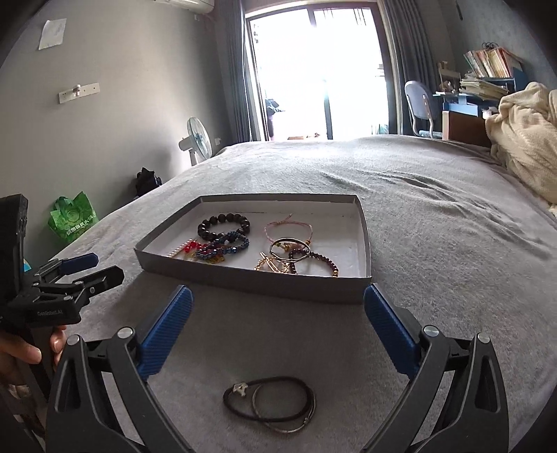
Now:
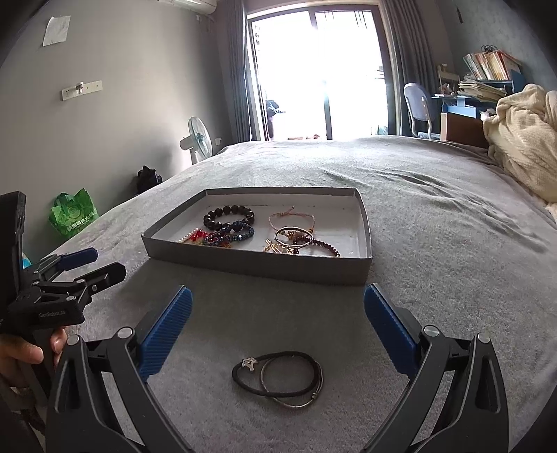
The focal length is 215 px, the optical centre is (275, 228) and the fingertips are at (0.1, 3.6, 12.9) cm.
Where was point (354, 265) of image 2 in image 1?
[352, 282]
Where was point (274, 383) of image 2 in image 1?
[266, 408]
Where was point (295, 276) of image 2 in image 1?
[290, 293]
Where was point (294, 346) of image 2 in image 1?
[287, 370]
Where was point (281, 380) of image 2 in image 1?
[272, 406]
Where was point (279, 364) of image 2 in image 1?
[271, 389]
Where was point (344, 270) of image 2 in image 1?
[342, 287]
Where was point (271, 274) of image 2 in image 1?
[265, 291]
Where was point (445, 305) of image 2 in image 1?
[446, 324]
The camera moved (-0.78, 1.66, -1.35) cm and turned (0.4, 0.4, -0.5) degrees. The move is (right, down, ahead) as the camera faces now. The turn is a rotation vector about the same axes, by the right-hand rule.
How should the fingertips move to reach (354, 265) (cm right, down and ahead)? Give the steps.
Match in image 1: (352, 282)
Lens distortion: too large to triangulate
Estimated depth ≈ 18.6 cm
Right of the camera ≈ 7.2 cm
Down from the camera ≈ 3.3 cm
From the fingertips = (right, down, depth) - fingertips = (7.2, 3.3, 18.6) - (0.1, 3.6, 12.9) = (7.1, -0.3, 5.7) cm
Is that point where the fingertips would close? no
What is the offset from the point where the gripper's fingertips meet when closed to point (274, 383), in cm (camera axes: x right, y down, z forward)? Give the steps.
Match in image 1: (266, 408)
Lens distortion: too large to triangulate
Estimated depth ≈ 12.3 cm
Right of the camera ≈ -0.1 cm
Down from the camera ≈ 11.0 cm
From the fingertips = (right, down, depth) - fingertips = (-0.1, 11.0, 12.3) - (0.1, 3.6, 12.9) = (-0.2, 7.4, -0.6) cm
Is that point where the fingertips would close? no
